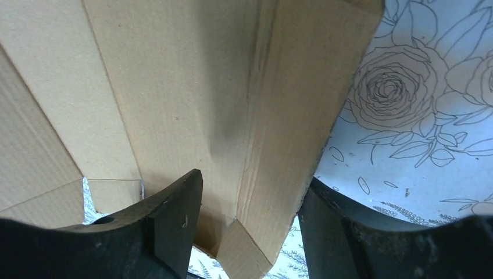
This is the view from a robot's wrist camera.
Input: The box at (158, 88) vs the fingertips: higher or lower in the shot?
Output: The box at (158, 88) is higher in the shot.
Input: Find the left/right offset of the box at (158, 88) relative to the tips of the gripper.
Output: It's 0.054 m left.
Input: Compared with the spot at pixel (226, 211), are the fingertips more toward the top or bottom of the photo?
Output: The fingertips are closer to the top edge than the spot at pixel (226, 211).
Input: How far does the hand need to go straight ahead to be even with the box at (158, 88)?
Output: Close to 0.039 m.
